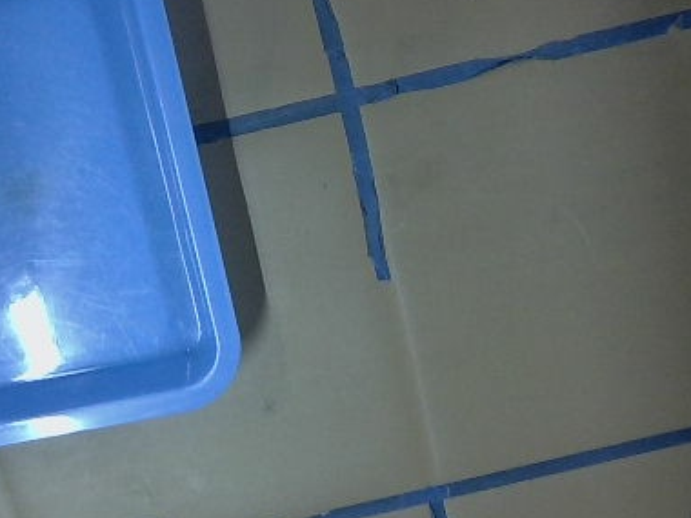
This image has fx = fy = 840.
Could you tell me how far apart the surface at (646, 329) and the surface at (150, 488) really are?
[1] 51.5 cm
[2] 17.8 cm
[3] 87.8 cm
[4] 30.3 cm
4
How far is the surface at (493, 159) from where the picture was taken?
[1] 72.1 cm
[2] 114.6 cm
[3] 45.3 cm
3
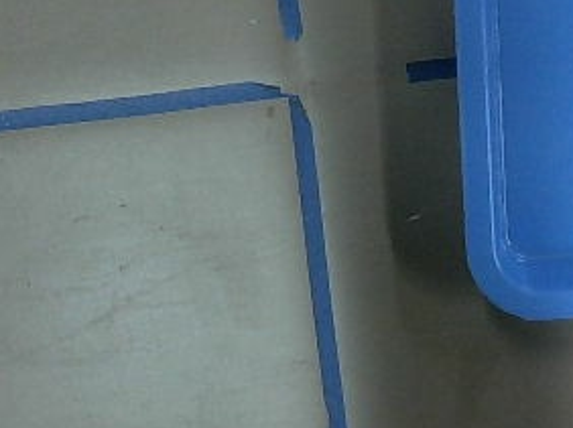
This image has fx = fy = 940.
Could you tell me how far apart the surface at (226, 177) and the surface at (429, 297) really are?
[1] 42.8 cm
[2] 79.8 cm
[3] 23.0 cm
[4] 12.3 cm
4
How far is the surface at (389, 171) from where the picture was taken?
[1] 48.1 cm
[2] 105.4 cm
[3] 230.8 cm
1
